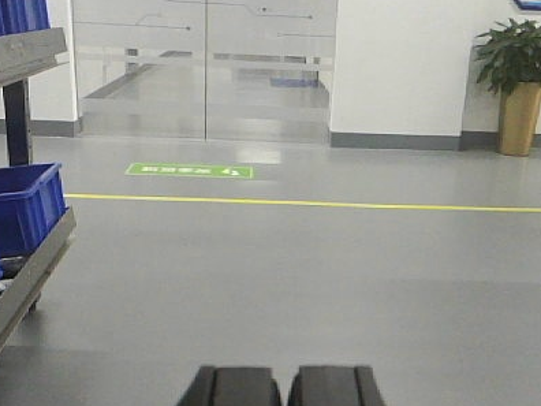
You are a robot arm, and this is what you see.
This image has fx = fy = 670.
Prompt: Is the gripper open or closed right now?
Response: nearly closed, small gap

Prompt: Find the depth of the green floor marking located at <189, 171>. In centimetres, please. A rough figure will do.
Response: 400 centimetres

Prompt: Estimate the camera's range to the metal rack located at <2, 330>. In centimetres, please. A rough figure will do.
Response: 142 centimetres

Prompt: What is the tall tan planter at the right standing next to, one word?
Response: wall

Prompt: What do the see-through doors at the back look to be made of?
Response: clear glass

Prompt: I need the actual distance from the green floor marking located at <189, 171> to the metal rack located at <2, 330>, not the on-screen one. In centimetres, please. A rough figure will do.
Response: 263 centimetres

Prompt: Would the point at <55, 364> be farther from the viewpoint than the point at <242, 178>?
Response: no

